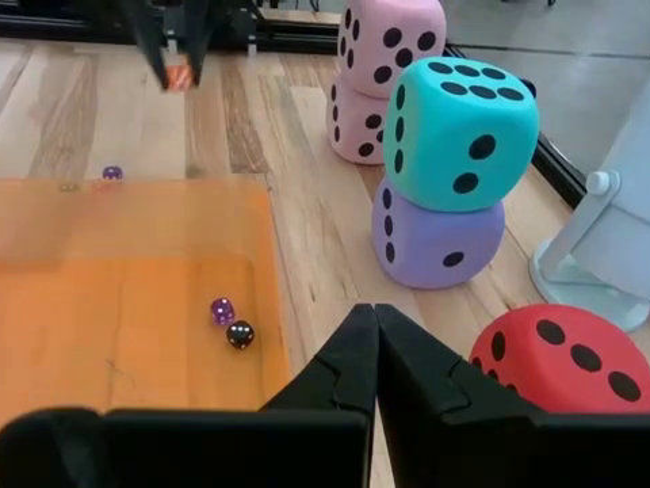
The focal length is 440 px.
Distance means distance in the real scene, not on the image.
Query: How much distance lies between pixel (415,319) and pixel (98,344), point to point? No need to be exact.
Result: 225 mm
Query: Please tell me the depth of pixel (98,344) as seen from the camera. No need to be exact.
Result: 290 mm
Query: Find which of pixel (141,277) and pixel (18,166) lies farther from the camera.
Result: pixel (18,166)
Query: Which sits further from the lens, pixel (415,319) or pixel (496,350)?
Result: pixel (415,319)
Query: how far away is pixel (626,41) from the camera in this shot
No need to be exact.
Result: 3971 mm
